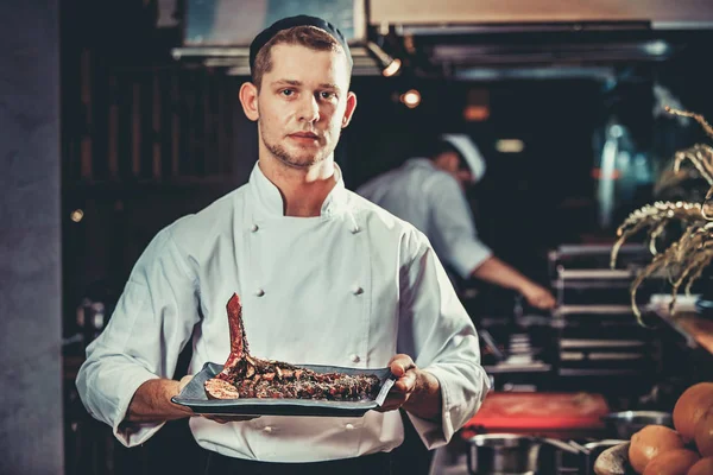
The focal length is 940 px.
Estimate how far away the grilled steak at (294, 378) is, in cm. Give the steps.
Edge pixels: (226, 305), (377, 394)
Actual size ≈ 39.5 cm
Size in the image = sqrt((377 - 226)^2 + (394 - 305)^2) = 175 px
Depth = focal length * actual size / size in the image = 940 * 39.5 / 175 = 212.2 cm
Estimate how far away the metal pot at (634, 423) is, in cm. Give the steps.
Edge pixels: (605, 427), (671, 419)
Actual size ≈ 22.4 cm
Size in the image = sqrt((671 - 605)^2 + (427 - 419)^2) = 66 px
Depth = focal length * actual size / size in the image = 940 * 22.4 / 66 = 319.0 cm
